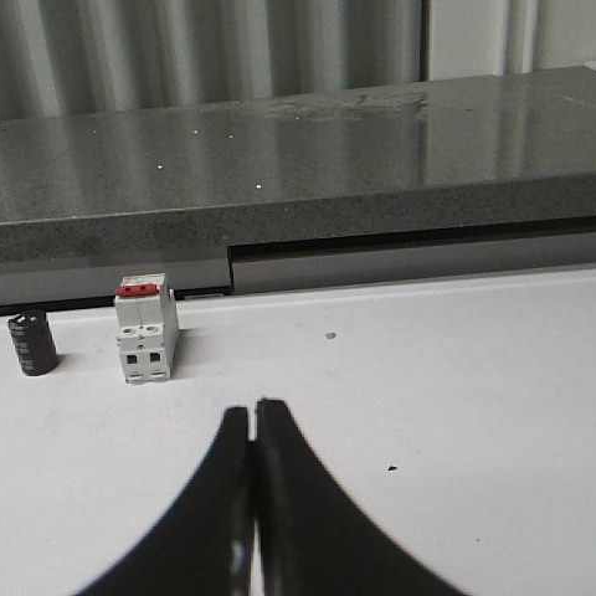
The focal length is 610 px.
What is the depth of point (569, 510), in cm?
33.0
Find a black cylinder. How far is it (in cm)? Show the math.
Location: (29, 328)
Edge pixels: (24, 311), (43, 373)
Apparent size = √((43 − 24)² + (373 − 311)²) = 65 px
Actual size ≈ 5.2 cm
Depth = focal length × actual size / apparent size = 610 × 5.2 / 65 = 48.8 cm
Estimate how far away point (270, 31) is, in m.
1.006
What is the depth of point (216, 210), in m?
0.545
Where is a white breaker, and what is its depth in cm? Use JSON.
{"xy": [145, 307], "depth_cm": 46.5}
